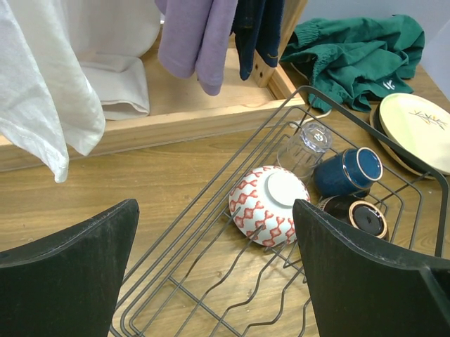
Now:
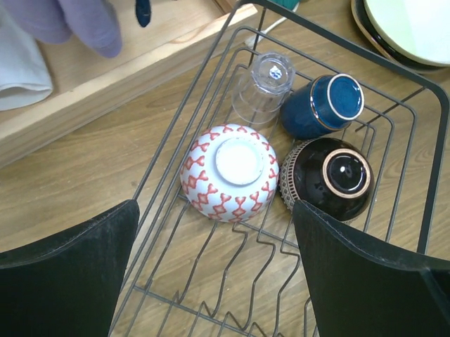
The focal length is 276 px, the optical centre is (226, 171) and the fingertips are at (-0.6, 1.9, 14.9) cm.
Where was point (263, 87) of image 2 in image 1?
[309, 144]
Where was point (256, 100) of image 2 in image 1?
[300, 155]
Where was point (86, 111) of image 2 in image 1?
[169, 133]
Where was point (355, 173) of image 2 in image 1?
[375, 221]
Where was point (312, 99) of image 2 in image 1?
[343, 161]
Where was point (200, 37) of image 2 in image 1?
[263, 107]
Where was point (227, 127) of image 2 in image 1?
[276, 166]
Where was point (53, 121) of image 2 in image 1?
[145, 131]
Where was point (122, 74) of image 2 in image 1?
[205, 114]
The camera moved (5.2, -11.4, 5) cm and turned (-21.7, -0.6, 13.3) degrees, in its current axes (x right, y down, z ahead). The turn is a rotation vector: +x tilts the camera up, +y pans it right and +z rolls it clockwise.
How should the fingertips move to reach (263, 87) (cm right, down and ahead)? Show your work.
Same point in image 1: (309, 144)
Lens distortion: small
Without the rotation = (309, 144) rotated by (21.7, 0.6, -13.3) degrees = (301, 7)
Shift in y = 7 - 87 = -80 px
Pixels from centre = 7 - 171 = -164 px
Depth = (focal length × move down - pixels from centre × move ahead) / shift = (276 × (-11.4) - (-164) × 5) / (-80) = (-3146.4 - (-820)) / (-80) = -2326.4 / (-80) = 29.1 cm
Right of the camera = (x - centre x) × depth / focal length = (263 - 226) × 29.1 / 276 = 3.9 cm
Down from the camera = (y - centre y) × depth / focal length = (87 - 171) × 29.1 / 276 = -8.9 cm
From the fingertips = (right, down, depth) - fingertips = (3.9, -8.9, 29.1) - (-0.6, 1.9, 14.9) = (4.5, -10.8, 14.2) cm
If I closed now, would that point be between the fingertips? no
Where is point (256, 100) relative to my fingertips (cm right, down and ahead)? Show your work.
Same point in image 1: (300, 155)
Lens distortion: small
Without the rotation = (300, 155) rotated by (21.7, 0.6, -13.3) degrees = (292, 23)
Shift in y = 23 - 100 = -77 px
Pixels from centre = 23 - 171 = -148 px
Depth = (focal length × move down - pixels from centre × move ahead) / shift = (276 × (-11.4) - (-148) × 5) / (-77) = (-3146.4 - (-740)) / (-77) = -2406.4 / (-77) = 31.3 cm
Right of the camera = (x - centre x) × depth / focal length = (256 - 226) × 31.3 / 276 = 3.4 cm
Down from the camera = (y - centre y) × depth / focal length = (100 - 171) × 31.3 / 276 = -8.1 cm
From the fingertips = (right, down, depth) - fingertips = (3.4, -8.1, 31.3) - (-0.6, 1.9, 14.9) = (4.0, -10.0, 16.4) cm
If I closed now, would that point be between the fingertips? no
